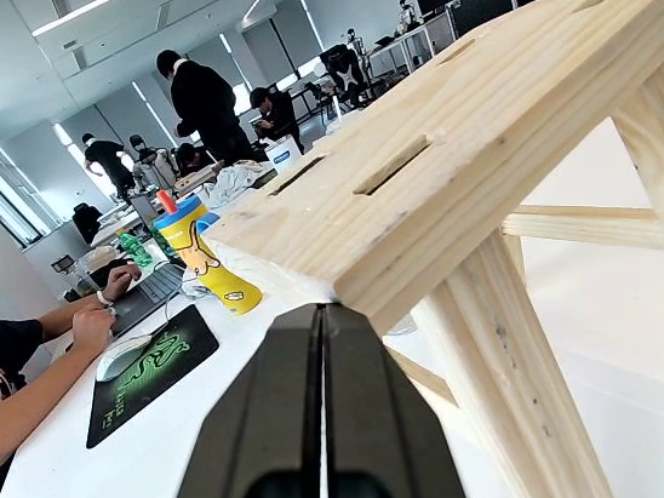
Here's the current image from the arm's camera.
Question: What is the distance between the spot at pixel (450, 160) and the spot at pixel (602, 58), measured point to point?
A. 6.1cm B. 4.2cm
Answer: A

Question: How far from the spot at pixel (614, 69) is the spot at pixel (38, 416)?
A. 142.6cm B. 93.3cm C. 61.1cm D. 40.0cm
Answer: B

Question: Am I right that the spot at pixel (568, 225) is closer to the camera than the spot at pixel (602, 58), or not?
A. Yes B. No
Answer: B

Question: How much more distant from the viewpoint is the spot at pixel (38, 416) than the spot at pixel (614, 69)?
A. 27.4cm B. 53.5cm
Answer: B

